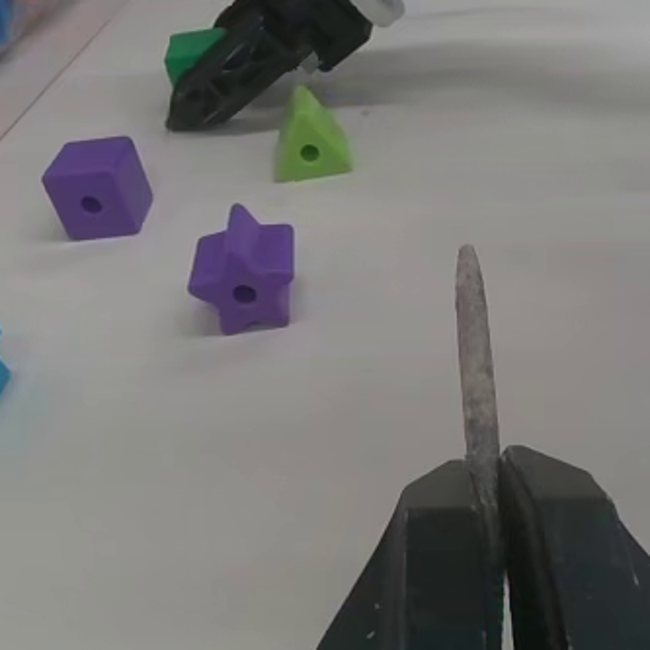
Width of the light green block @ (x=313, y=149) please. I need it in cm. ~2.6 cm
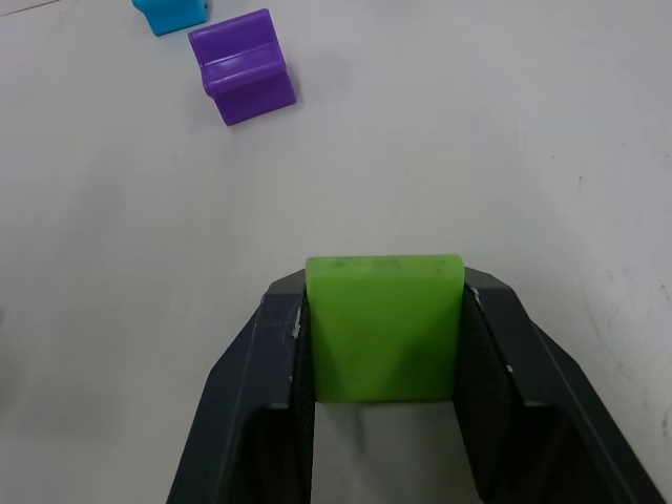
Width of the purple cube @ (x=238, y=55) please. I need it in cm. ~3.0 cm
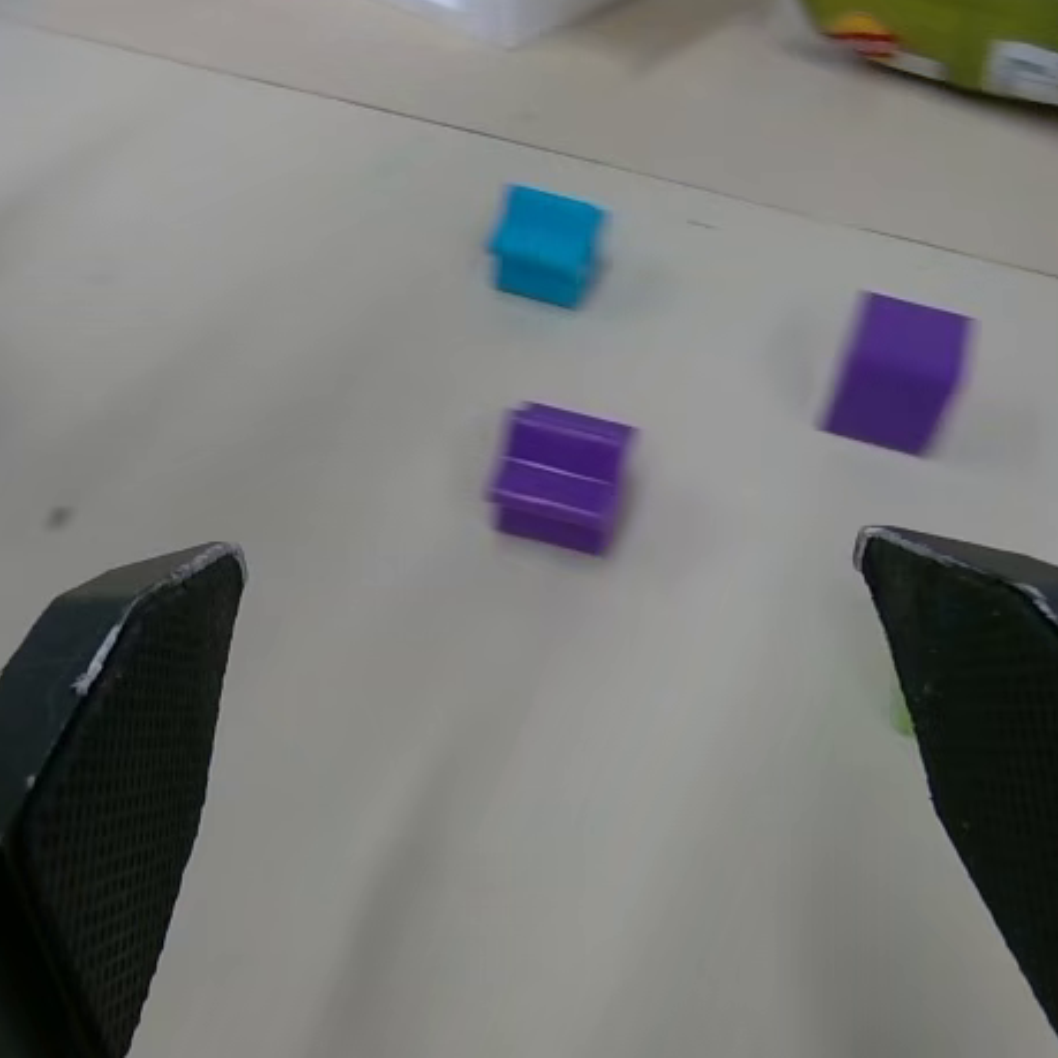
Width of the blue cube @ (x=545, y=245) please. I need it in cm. ~3.3 cm
